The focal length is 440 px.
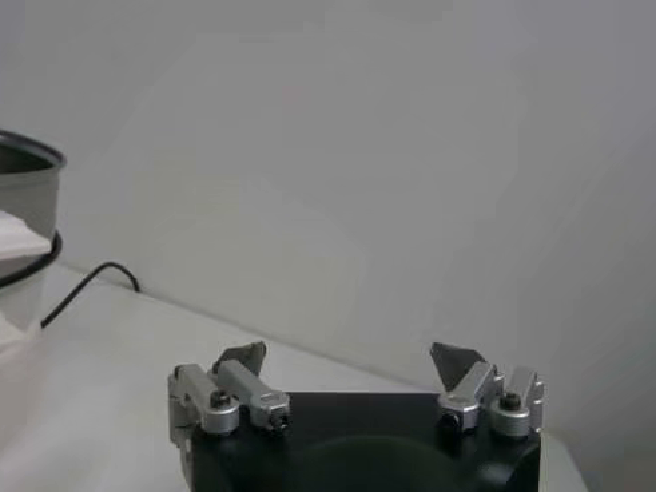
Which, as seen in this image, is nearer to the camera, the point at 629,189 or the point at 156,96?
the point at 629,189

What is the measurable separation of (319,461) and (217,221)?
0.512 m

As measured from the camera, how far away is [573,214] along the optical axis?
49.2 centimetres

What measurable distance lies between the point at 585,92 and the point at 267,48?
371 millimetres

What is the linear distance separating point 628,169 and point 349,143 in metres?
0.311

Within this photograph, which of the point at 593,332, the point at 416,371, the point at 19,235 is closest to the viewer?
the point at 19,235

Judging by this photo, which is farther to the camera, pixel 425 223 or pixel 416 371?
pixel 416 371

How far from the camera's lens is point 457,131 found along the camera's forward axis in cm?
50.5

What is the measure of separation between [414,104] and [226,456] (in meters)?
0.464

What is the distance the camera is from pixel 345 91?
1.740 feet

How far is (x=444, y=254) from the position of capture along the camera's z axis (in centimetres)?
53.8

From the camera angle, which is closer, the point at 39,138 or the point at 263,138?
the point at 263,138

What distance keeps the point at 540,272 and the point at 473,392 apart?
15.97 inches

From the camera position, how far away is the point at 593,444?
0.541m

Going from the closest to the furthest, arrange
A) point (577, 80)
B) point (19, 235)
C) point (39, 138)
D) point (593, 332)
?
point (19, 235) → point (577, 80) → point (593, 332) → point (39, 138)

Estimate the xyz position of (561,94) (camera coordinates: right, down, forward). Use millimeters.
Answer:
(254, -164, 471)

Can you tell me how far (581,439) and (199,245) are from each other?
562 millimetres

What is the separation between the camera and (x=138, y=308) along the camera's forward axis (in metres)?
0.614

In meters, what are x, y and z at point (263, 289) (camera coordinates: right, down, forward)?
(-0.089, 0.060, 0.608)

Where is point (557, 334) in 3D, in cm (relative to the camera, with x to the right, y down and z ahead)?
(27.8, 10.7, 52.4)

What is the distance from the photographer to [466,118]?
1.641ft

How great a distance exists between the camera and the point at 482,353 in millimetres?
552

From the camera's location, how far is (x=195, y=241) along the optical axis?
62.0cm
